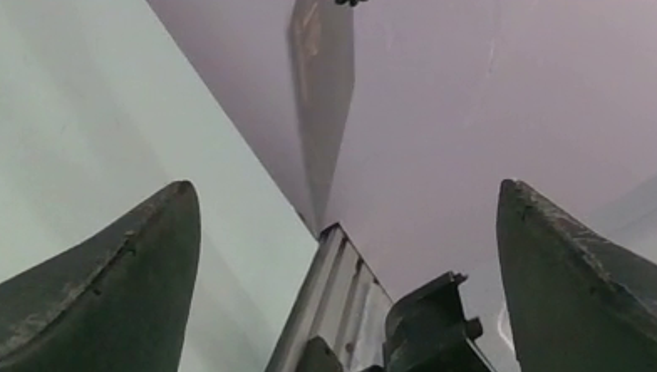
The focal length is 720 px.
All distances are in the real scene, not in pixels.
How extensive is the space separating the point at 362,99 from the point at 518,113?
0.524ft

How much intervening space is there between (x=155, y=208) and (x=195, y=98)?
0.54m

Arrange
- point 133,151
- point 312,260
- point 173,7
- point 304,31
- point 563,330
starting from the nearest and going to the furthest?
point 563,330, point 304,31, point 133,151, point 312,260, point 173,7

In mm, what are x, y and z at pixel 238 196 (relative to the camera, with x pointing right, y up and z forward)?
(-76, -8, 624)

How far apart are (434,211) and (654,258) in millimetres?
374

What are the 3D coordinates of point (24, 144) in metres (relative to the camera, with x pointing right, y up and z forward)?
(-0.174, 0.024, 0.417)

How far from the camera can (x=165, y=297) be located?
4.92 inches

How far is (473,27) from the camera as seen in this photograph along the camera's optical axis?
70.1 cm

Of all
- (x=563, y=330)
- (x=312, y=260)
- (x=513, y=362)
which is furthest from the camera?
(x=312, y=260)

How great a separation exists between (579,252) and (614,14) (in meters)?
0.64

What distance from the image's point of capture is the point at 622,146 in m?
0.71

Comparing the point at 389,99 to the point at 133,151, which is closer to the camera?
the point at 133,151

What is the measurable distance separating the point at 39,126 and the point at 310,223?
37.9 cm

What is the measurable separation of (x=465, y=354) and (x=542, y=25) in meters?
0.39

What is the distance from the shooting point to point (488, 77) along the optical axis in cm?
71.4

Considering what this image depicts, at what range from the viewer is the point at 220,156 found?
2.071 ft

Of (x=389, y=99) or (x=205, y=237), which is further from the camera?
(x=389, y=99)

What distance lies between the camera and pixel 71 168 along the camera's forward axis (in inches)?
17.44

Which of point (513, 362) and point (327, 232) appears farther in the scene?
point (327, 232)

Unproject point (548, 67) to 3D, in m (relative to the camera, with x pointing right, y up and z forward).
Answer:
(0.220, 0.118, 0.701)

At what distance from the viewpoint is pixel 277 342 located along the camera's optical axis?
1.825ft

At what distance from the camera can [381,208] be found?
78.0cm

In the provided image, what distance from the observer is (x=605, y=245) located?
10.6cm
